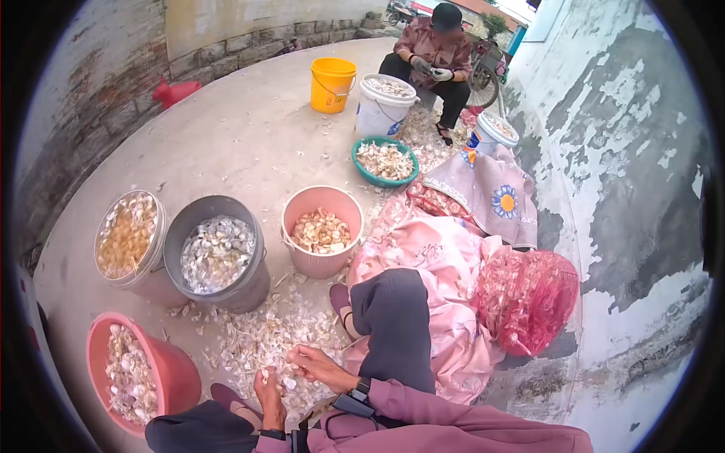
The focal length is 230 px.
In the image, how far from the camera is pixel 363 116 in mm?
1170

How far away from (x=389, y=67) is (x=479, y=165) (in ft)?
2.573

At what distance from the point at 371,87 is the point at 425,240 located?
0.796 meters

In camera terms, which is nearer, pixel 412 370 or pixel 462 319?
pixel 412 370

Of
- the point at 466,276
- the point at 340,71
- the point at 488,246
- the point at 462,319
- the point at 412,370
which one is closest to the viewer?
the point at 412,370

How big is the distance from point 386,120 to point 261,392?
3.980ft

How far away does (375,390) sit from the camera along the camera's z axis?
32.1cm

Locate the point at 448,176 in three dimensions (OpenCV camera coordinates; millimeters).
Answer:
(379, -187, 1003)

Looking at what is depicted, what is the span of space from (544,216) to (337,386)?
119.2 cm

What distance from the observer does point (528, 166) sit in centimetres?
132.5

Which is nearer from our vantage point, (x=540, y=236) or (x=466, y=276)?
(x=466, y=276)

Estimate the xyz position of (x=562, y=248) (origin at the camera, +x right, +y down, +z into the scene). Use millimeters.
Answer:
(817, 127, 704)

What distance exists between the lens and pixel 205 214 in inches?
22.35

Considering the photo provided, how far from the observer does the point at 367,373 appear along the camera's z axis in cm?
35.3

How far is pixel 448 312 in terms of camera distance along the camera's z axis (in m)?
0.622

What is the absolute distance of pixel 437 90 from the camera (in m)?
1.348

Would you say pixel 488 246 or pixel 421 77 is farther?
pixel 421 77

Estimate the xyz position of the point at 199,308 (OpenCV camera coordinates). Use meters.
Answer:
(-0.568, 0.313, 0.604)

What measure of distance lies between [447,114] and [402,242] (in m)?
0.957

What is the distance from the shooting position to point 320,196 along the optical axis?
82.5 cm

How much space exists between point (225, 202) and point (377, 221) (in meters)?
0.618

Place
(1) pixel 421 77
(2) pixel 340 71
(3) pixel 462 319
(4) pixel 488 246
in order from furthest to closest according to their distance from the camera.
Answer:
1. (1) pixel 421 77
2. (2) pixel 340 71
3. (4) pixel 488 246
4. (3) pixel 462 319

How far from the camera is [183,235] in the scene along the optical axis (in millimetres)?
516
